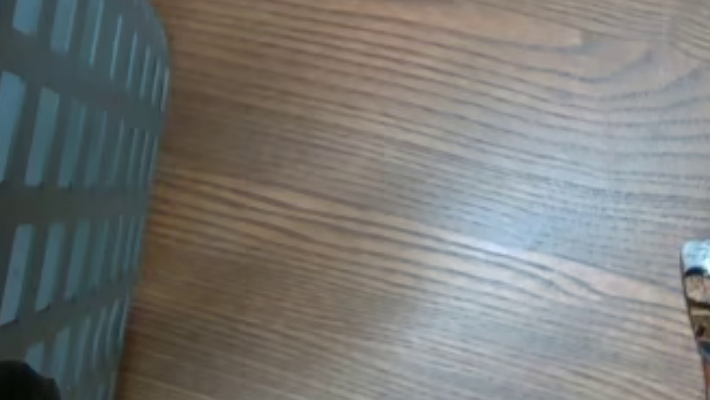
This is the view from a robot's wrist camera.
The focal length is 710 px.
distance from camera to the point at <127, 370>: 377 millimeters
depth of the point at <350, 305>: 374 millimeters
the point at <567, 144> vs the point at <48, 111> farther: the point at <567, 144>
